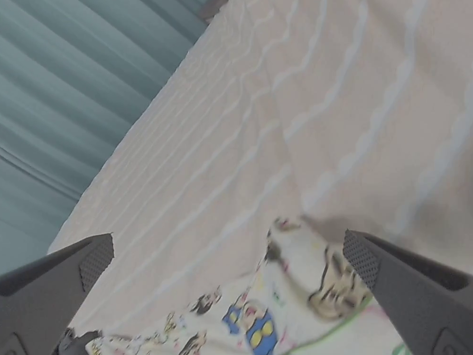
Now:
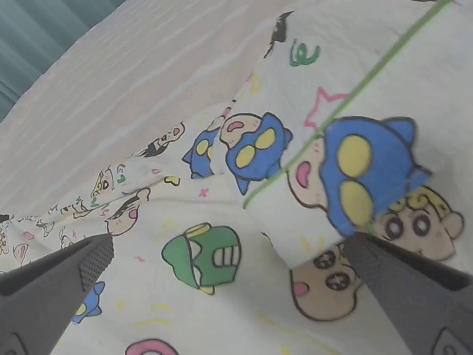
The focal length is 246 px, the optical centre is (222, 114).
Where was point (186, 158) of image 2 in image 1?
[225, 319]
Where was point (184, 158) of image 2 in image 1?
[223, 319]
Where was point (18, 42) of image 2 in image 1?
[67, 146]
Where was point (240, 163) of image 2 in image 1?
[253, 342]
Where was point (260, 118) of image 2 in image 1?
[264, 310]
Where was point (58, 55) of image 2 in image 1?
[106, 154]
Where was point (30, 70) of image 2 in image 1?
[83, 167]
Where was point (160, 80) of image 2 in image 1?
[198, 228]
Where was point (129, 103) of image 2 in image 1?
[178, 246]
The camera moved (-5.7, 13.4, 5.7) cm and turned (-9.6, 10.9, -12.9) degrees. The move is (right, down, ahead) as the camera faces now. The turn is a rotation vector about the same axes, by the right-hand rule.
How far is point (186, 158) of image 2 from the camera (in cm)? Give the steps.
In image 1: (225, 319)
Lens distortion: too large to triangulate
Depth by eye ≈ 17.7 cm
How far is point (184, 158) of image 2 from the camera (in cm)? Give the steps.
In image 1: (223, 319)
Lens distortion: too large to triangulate
Depth by eye ≈ 17.9 cm
